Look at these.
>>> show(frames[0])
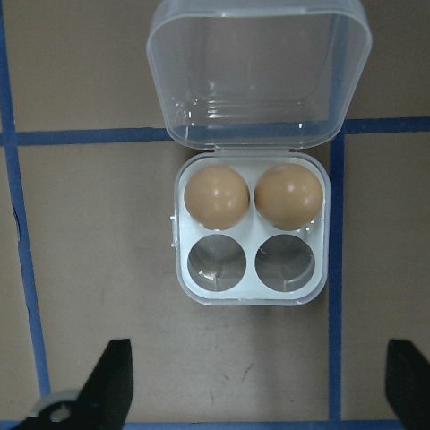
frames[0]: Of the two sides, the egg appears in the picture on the right.
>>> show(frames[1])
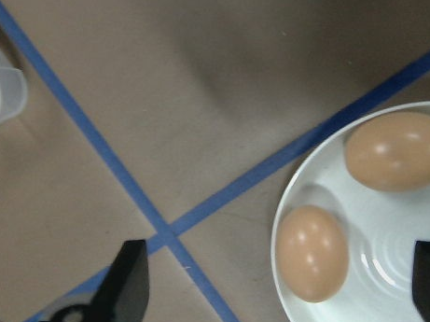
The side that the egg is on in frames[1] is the right.
